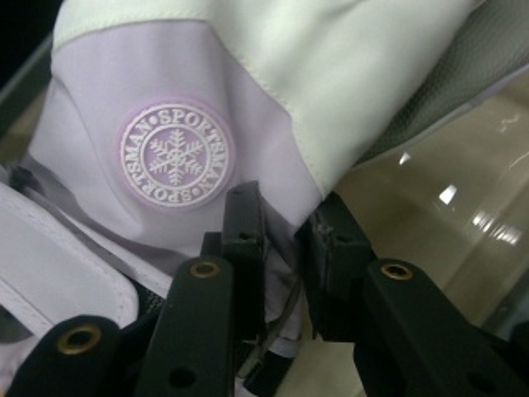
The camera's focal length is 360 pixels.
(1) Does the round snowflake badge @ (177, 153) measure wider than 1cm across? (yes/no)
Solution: Yes.
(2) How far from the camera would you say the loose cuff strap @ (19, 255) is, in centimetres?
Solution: 9.4
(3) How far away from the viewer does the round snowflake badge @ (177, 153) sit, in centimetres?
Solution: 8.1
